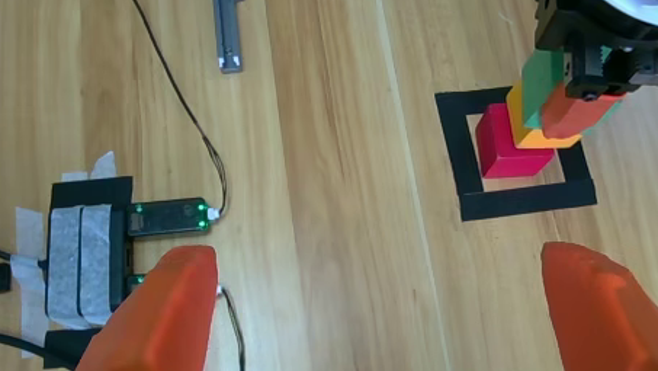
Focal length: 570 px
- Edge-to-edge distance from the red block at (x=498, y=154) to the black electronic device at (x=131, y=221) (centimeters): 18.9 centimetres
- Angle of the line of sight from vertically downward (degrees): 19°
